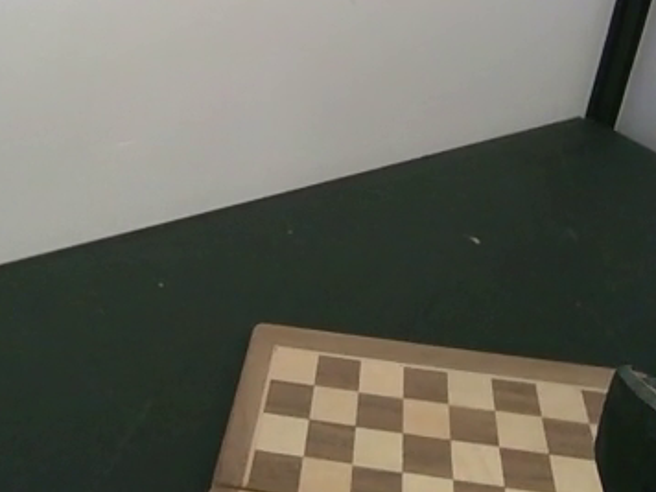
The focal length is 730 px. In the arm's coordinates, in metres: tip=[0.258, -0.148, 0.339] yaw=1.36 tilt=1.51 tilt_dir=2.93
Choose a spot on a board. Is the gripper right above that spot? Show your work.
Board: at (387, 468)
Where the gripper would land: below the picture
Offset right in the picture: about 0.076 m
Offset up in the picture: about 0.226 m
Picture right, in the arm's axes = (cos(yaw), sin(yaw)) = (cos(1.36), sin(1.36)) = (0.209, 0.978)
Picture up, in the arm's axes = (-sin(yaw), cos(yaw)) = (-0.978, 0.209)
Move = offset right * picture right + offset up * picture up = 0.076 * (0.209, 0.978) + 0.226 * (-0.978, 0.209) = (-0.205, 0.122) m
Goal = tip + move = (0.258, -0.148) + (-0.205, 0.122) = (0.053, -0.026) m
Length of the move = sqrt((-0.205)^2 + 0.122^2) = 0.239 m
Lined up (within 0.02 m)? 0.239 >= 0.02, so no
